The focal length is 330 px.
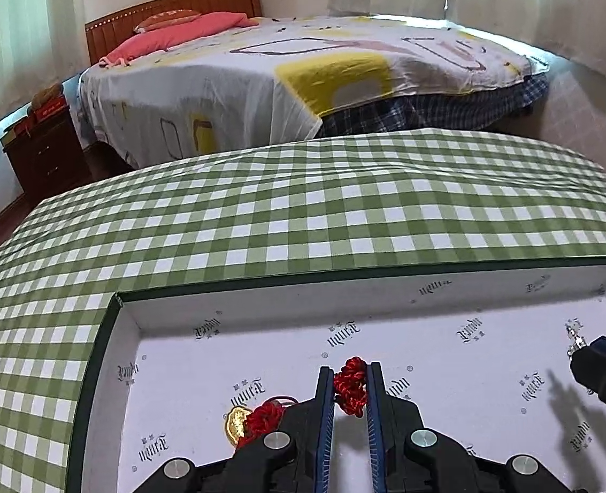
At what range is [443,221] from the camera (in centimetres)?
22.9

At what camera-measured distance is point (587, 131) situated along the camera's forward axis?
1036 mm

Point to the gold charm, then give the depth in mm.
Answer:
(236,422), 136 mm

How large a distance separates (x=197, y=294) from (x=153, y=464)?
9.1 cm

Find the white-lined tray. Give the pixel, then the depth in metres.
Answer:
[272, 301], 0.165 metres

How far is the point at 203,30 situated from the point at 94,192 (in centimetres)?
169.2

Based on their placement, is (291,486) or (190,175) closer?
(291,486)

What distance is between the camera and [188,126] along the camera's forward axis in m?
0.606

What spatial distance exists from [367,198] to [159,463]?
224 millimetres

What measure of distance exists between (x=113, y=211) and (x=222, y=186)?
0.118 meters

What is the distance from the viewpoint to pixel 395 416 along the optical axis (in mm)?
77

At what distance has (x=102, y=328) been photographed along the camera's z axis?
0.147 m

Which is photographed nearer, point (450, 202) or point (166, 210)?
point (450, 202)

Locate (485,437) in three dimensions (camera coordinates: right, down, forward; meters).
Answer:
(0.083, 0.087, 0.116)

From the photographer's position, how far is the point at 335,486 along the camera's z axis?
111 millimetres

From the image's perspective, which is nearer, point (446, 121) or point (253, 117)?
point (253, 117)

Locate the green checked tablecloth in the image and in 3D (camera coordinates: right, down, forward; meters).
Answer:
(293, 204), at (-0.008, -0.033, 0.260)

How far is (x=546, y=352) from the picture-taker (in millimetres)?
141

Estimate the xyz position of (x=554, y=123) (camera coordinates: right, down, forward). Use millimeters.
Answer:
(1161, -656, 1156)

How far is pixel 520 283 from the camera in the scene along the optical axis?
16.0 centimetres

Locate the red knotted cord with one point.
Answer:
[350,385]
